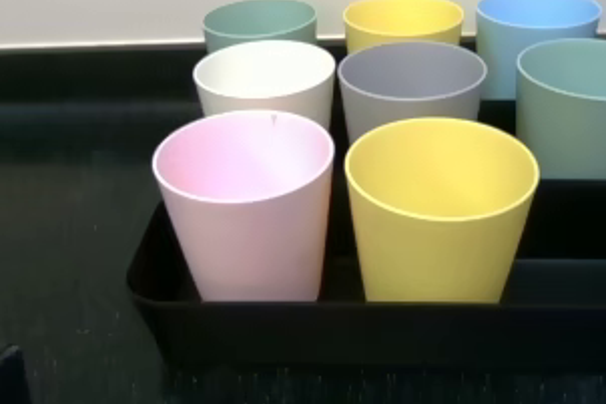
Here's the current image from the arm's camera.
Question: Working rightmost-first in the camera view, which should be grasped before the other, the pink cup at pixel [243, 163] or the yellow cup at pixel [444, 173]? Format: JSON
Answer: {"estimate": "the yellow cup"}

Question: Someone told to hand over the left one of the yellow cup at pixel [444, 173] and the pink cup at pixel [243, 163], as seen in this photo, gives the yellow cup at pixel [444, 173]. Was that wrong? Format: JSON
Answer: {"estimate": "yes"}

